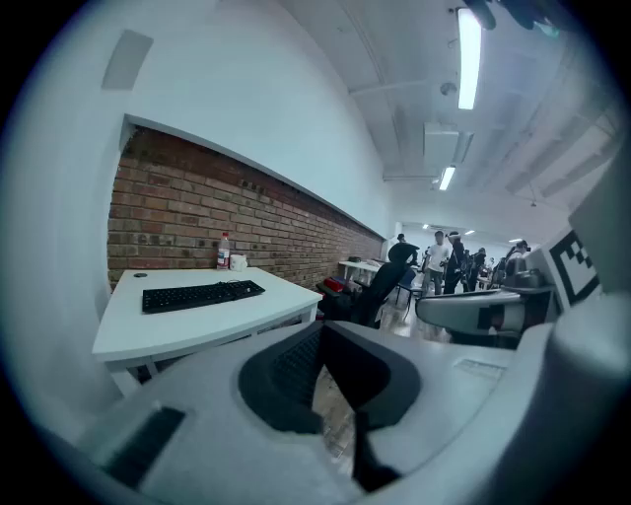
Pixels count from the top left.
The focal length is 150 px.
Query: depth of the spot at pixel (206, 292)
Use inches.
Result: 17.4 in, roughly.
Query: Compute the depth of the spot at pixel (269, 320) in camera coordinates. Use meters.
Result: 0.452 m.
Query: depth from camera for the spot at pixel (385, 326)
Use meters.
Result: Approximately 1.968 m.
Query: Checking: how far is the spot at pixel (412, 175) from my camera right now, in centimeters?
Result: Looks like 296.5 cm.
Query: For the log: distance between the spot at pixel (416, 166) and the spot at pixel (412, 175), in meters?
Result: Close to 0.304 m.
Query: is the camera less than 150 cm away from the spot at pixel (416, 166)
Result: Nope
